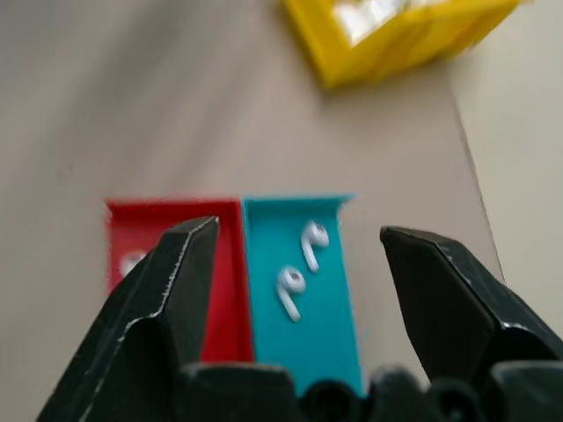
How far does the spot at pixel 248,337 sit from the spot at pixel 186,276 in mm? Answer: 118 mm
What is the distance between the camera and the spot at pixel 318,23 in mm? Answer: 244 mm
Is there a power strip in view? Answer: No
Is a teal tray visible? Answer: Yes
